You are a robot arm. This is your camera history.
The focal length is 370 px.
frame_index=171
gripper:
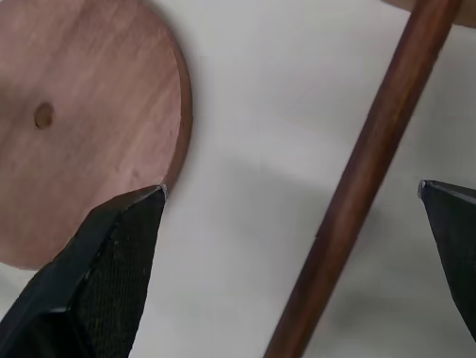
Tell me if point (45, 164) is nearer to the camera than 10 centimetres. no
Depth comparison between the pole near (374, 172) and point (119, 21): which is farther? point (119, 21)
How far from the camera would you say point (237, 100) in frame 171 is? about 17.1 centimetres
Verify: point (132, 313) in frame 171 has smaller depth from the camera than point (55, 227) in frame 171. yes
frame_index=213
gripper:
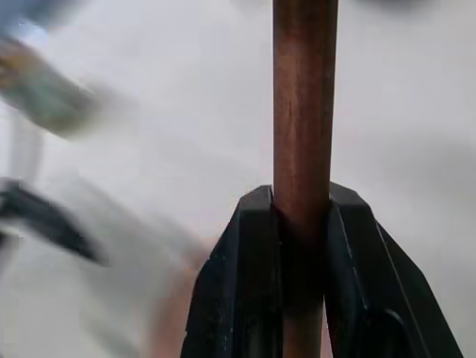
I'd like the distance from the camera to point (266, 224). about 7.5 centimetres
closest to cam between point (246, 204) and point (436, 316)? point (436, 316)
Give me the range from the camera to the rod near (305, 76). about 7.4 centimetres
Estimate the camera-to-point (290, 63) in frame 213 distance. about 7.4 centimetres
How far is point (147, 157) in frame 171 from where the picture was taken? about 17.1 centimetres
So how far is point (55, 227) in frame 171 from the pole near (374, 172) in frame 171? about 15.1 centimetres
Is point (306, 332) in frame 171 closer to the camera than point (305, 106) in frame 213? no
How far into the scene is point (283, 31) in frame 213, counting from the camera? about 7.3 centimetres
